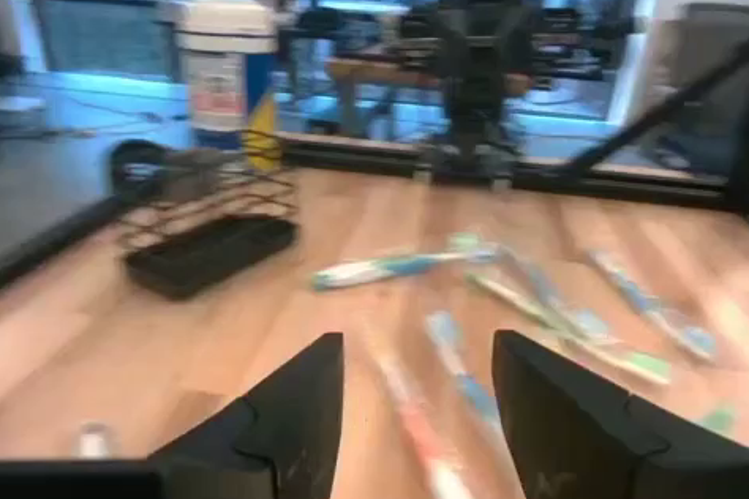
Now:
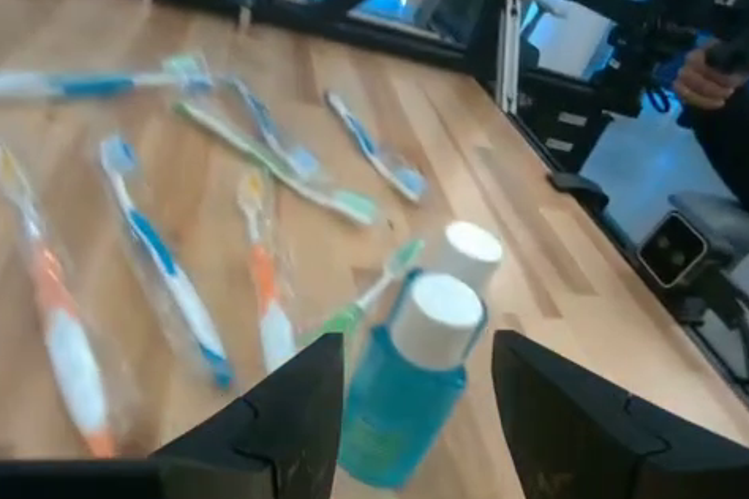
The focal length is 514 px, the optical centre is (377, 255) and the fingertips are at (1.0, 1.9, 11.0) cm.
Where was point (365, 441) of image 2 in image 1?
out of view
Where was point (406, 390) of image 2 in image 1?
out of view
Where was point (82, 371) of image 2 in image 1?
out of view
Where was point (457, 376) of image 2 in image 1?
out of view
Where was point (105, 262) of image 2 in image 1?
[452, 417]
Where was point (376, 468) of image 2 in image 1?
out of view
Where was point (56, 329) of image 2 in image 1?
[437, 472]
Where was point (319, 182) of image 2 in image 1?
[610, 343]
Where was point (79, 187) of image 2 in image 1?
[418, 353]
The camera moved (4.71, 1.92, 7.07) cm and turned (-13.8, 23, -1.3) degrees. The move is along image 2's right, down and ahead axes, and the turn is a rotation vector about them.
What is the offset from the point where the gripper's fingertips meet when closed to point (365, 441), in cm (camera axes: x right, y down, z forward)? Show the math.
Same point in image 1: out of view, so can't triangulate
Depth ≈ 18.1 cm
Right of the camera = (x - centre x) · depth / focal length = (365 - 377) · 18.1 / 514 = -0.4 cm
Down from the camera = (y - centre y) · depth / focal length = (441 - 255) · 18.1 / 514 = 6.5 cm
Offset = (right, down, depth) - fingertips = (-0.4, 6.5, 18.1) - (1.0, 1.9, 11.0) = (-1.4, 4.6, 7.1) cm
Between the fingers? no
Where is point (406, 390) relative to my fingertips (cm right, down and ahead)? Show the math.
Same point in image 1: out of view, so can't triangulate
Depth ≈ 16.1 cm
Right of the camera = (x - centre x) · depth / focal length = (406 - 377) · 16.1 / 514 = 0.9 cm
Down from the camera = (y - centre y) · depth / focal length = (390 - 255) · 16.1 / 514 = 4.2 cm
Offset = (right, down, depth) - fingertips = (0.9, 4.2, 16.1) - (1.0, 1.9, 11.0) = (-0.1, 2.3, 5.1) cm
Between the fingers? no
